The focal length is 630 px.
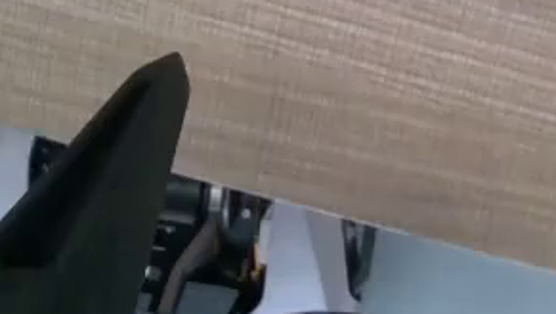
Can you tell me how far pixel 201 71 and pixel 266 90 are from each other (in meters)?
0.027

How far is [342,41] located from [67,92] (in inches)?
4.51

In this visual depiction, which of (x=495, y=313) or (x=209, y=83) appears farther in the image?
(x=495, y=313)

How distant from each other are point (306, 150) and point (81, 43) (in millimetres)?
100

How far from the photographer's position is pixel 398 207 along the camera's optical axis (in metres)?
0.264

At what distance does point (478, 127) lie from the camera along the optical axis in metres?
0.248

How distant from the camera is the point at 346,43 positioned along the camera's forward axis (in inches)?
9.66

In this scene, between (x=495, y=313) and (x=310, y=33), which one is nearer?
(x=310, y=33)

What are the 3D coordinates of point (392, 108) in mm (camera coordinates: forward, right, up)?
(251, 47, 20)

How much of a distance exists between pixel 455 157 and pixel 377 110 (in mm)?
39

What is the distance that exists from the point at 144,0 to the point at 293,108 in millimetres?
72

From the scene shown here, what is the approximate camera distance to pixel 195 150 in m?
0.270

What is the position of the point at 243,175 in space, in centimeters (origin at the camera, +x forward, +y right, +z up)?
(27.0, -1.4, -0.7)

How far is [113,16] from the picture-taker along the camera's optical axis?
258mm

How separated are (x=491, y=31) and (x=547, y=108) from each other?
40 millimetres

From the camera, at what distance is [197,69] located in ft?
0.849

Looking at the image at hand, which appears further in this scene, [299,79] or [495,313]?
[495,313]

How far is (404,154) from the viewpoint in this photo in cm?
25.6

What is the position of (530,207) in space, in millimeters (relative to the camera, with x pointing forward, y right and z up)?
(256, 107, -22)

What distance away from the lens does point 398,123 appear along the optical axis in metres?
0.252

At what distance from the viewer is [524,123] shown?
0.244 meters
